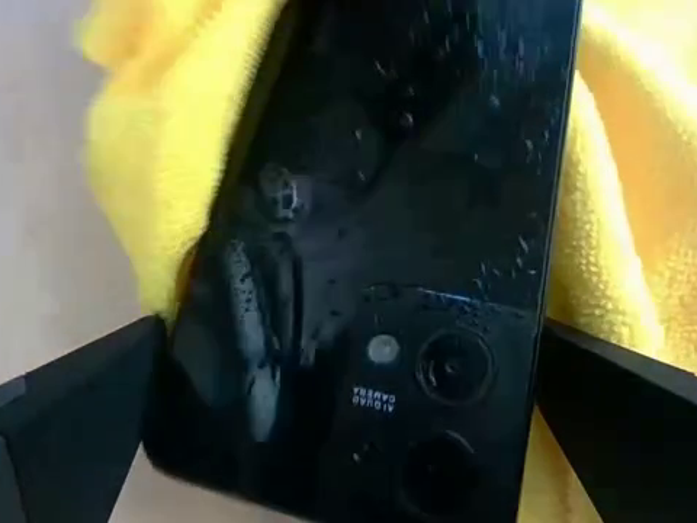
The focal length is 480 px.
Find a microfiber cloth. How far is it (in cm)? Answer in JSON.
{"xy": [665, 268], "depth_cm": 11.2}
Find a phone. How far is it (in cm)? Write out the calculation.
Pixel: (341, 400)
Opposite edges: (206, 231), (545, 272)
Apparent size = √((545 - 206)² + (272 - 231)²) = 341 px
Physical size ≈ 6.7 cm
Distance from the camera = focal length · physical size / apparent size = 480 · 6.7 / 341 = 9.4 cm
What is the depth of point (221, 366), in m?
0.094
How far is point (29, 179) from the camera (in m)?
0.137
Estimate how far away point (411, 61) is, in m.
0.097
